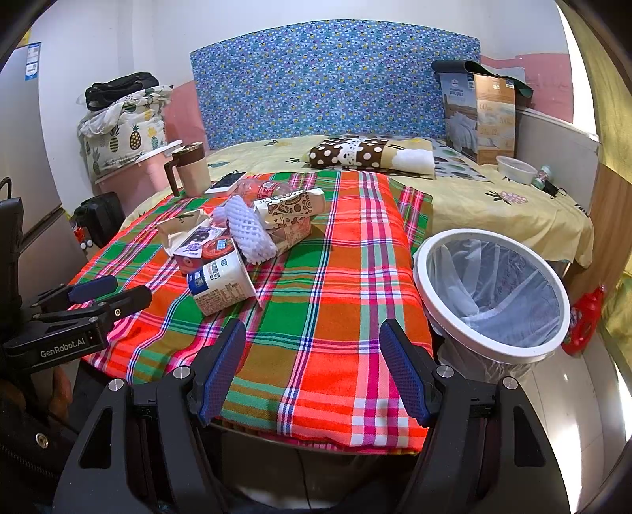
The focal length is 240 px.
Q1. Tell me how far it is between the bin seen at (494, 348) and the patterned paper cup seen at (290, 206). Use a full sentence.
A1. The straight-line distance between the bin seen at (494, 348) and the patterned paper cup seen at (290, 206) is 10.7 in.

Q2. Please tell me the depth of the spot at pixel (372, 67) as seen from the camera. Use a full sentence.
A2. The camera sees the spot at pixel (372, 67) at a depth of 42.6 in.

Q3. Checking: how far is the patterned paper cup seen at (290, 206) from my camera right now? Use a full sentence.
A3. The patterned paper cup seen at (290, 206) appears at a camera distance of 11.3 in.

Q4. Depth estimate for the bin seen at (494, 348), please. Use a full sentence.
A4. The picture puts the bin seen at (494, 348) at a depth of 6.6 in.

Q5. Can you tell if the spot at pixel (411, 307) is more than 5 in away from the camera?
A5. yes

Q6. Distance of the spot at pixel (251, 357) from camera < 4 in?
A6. no

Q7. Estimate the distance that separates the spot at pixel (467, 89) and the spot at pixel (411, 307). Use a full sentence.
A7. The spot at pixel (411, 307) lies at a distance from the spot at pixel (467, 89) of about 49.4 in.

